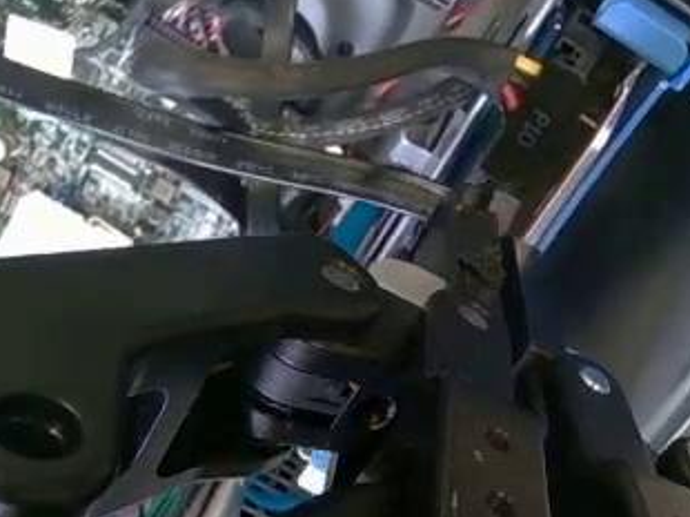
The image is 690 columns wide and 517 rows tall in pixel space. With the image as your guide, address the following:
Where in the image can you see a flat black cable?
(292, 166)

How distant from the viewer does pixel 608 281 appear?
9.75 inches

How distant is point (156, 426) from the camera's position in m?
0.09

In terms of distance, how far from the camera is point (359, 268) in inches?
4.56

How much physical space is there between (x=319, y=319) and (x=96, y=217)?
0.766ft

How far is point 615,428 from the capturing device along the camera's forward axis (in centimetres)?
10.8

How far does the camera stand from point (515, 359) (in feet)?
0.39

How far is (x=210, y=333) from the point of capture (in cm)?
9.2

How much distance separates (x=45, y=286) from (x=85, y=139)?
0.24 metres

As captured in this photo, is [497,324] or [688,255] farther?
[688,255]

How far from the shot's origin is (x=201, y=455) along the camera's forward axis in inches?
4.20

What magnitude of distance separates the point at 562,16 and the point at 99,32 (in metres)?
0.19

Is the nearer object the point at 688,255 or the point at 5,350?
the point at 5,350

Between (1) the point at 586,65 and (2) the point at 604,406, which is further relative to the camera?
(1) the point at 586,65

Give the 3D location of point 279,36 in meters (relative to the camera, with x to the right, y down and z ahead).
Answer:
(-0.015, -0.052, 0.214)

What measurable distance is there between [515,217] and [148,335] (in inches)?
3.74

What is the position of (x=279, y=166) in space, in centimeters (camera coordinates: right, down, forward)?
(-1.2, -1.7, 16.6)

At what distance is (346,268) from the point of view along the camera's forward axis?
11.4 cm
